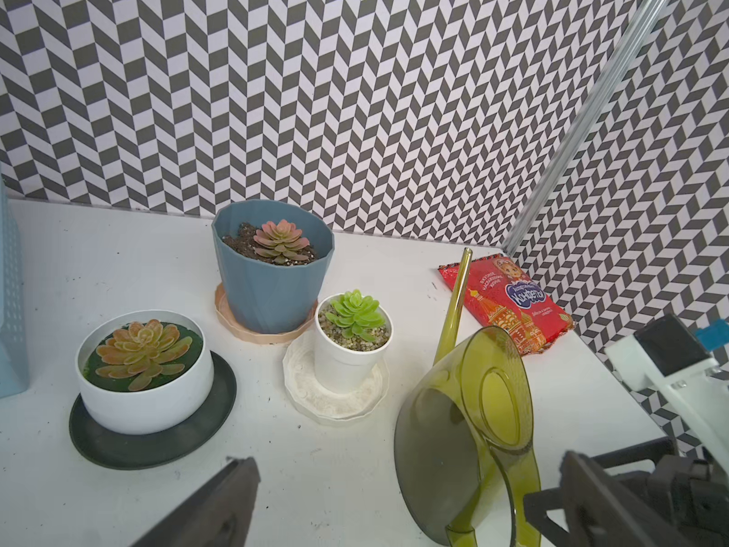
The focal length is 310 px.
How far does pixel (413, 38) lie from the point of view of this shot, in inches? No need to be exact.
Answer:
21
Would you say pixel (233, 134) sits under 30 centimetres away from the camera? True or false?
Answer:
false
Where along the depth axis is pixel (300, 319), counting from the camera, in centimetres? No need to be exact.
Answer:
44
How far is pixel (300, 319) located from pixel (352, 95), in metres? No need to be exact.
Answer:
0.38
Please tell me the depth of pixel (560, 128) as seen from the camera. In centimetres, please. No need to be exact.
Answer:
72
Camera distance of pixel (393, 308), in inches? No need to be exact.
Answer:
22
